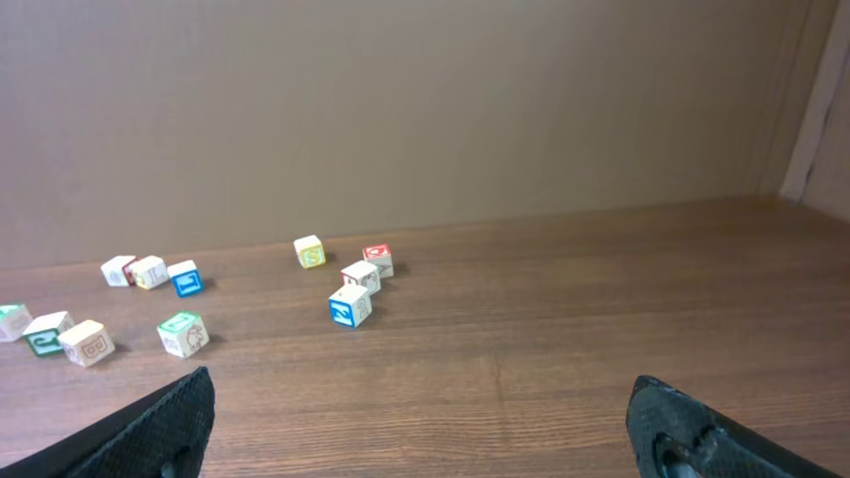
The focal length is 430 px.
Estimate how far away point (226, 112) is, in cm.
56.5
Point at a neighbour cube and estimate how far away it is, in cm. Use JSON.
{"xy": [349, 300], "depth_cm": 43.0}
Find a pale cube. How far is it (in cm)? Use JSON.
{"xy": [86, 343], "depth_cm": 41.4}
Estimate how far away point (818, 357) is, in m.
0.342
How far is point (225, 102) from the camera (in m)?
0.560
